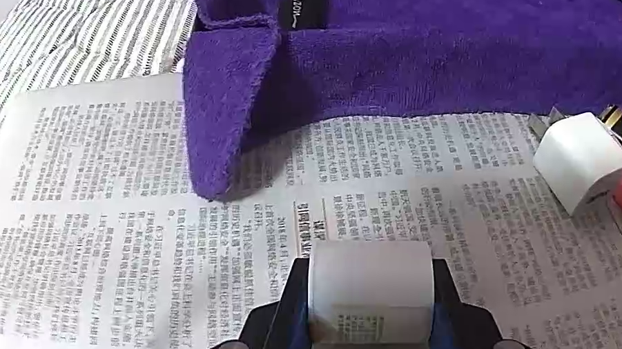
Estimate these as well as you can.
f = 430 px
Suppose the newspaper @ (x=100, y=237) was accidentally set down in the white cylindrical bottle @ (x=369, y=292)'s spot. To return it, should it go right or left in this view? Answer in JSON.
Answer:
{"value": "left"}
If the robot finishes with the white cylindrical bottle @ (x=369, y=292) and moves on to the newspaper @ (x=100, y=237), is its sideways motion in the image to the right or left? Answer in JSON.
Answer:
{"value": "left"}
